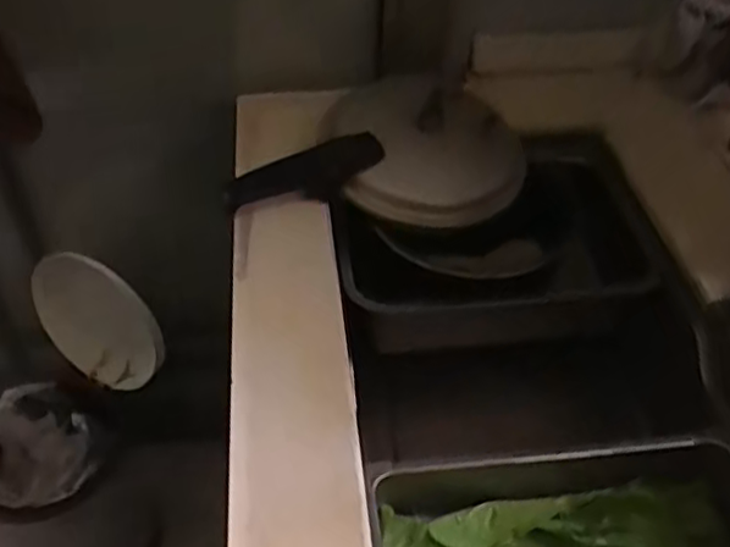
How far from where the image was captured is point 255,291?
74.9cm

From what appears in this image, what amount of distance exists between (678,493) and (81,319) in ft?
3.001

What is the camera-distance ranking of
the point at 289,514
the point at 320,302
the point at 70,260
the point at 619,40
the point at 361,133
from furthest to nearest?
the point at 70,260 → the point at 619,40 → the point at 361,133 → the point at 320,302 → the point at 289,514

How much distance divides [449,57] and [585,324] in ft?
1.490

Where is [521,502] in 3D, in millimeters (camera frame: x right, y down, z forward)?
(147, 214, 709)

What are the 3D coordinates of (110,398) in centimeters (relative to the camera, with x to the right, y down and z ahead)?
(-40.6, 20.0, 121.0)

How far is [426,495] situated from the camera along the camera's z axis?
70.0 cm

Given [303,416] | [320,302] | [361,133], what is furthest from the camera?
[361,133]

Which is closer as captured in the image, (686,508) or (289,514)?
(289,514)

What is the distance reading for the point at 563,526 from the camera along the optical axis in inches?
27.27

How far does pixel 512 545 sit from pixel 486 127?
46.0 centimetres

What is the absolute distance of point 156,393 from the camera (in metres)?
1.537

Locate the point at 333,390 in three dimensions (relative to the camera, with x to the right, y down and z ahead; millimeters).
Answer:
(-27, 102, 665)

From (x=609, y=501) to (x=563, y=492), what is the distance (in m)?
0.042

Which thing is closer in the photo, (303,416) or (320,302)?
(303,416)

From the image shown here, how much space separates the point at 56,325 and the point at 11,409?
0.147 meters

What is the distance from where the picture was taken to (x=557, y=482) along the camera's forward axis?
718 millimetres

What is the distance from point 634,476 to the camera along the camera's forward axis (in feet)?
2.368

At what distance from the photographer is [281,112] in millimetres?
992

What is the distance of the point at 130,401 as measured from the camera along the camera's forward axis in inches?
59.06

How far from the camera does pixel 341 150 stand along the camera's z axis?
2.829 ft

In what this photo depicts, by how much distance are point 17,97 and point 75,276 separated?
38.2cm

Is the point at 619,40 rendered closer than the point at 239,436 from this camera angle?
No
